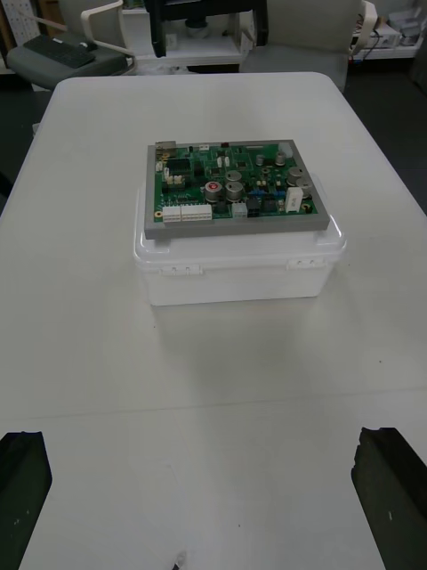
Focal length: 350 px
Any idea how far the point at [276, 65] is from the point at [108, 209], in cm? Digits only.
156.0
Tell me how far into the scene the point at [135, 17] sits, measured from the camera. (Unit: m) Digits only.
2.208
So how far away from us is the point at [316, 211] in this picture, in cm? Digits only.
37.5
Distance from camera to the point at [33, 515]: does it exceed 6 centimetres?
yes
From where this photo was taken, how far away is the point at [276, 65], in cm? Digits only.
172.4
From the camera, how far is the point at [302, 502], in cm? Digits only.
33.7
